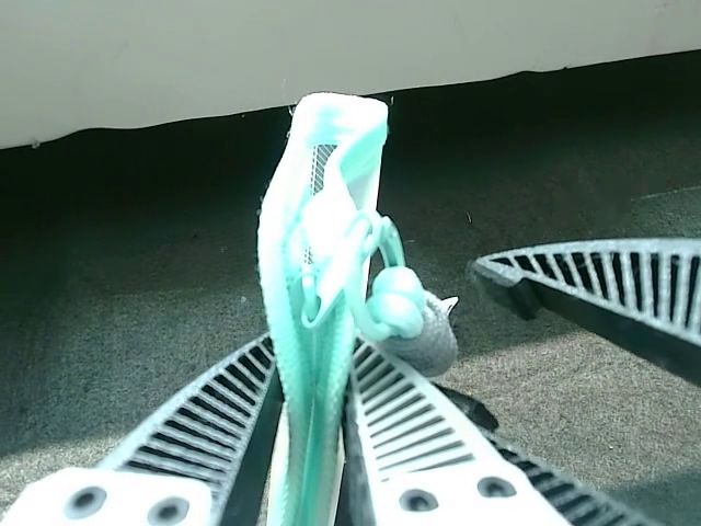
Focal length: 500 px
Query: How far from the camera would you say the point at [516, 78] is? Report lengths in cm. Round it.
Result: 40 centimeters
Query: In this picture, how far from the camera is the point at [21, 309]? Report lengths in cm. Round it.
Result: 30 centimeters
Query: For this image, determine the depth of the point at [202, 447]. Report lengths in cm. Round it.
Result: 9 centimeters
